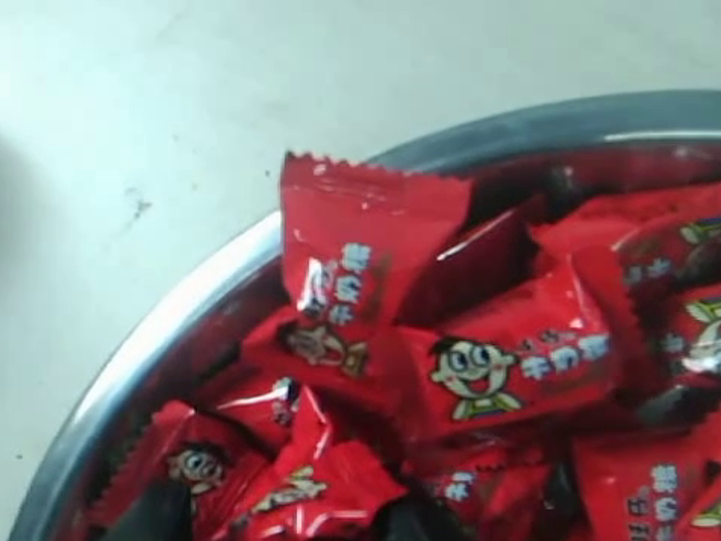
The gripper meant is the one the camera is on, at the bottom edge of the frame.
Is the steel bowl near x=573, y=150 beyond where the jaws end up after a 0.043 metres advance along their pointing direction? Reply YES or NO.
NO
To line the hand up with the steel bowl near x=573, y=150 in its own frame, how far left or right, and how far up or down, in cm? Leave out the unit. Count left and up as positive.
(-4.8, 5.7)
